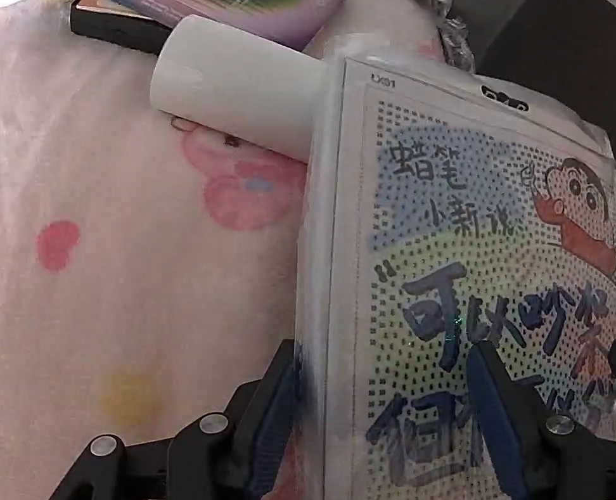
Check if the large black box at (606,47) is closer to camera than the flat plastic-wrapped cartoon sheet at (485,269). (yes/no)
no

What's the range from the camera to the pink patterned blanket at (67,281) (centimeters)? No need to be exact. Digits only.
11

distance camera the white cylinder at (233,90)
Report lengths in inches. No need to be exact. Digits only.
5

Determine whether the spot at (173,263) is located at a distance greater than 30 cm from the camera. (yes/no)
no

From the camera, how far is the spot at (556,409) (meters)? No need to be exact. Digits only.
0.12

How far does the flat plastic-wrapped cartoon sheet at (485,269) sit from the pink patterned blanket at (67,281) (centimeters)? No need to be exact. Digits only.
14

